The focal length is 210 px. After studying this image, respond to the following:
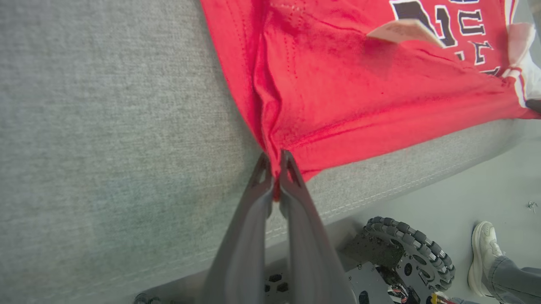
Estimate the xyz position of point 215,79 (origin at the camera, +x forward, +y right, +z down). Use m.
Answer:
(0.097, -0.025, -0.031)

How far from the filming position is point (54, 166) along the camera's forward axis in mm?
74

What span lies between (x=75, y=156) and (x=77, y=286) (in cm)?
5.6

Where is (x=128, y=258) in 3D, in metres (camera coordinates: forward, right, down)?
(0.089, -0.062, 0.050)

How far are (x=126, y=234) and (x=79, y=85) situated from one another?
0.064 meters

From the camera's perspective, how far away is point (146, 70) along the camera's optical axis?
8.5 centimetres

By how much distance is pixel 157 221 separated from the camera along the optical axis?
0.093 metres

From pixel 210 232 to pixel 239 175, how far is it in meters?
0.032

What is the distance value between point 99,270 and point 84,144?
0.178ft

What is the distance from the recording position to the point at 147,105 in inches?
3.39

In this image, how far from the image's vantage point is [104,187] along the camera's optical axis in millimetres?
83

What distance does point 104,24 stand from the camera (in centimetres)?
7.9

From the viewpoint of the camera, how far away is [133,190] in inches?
3.44

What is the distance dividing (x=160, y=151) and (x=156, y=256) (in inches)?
1.93

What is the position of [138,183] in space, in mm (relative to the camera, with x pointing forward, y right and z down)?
(88, -56, 16)

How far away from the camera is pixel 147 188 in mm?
90

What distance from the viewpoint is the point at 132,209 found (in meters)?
0.088
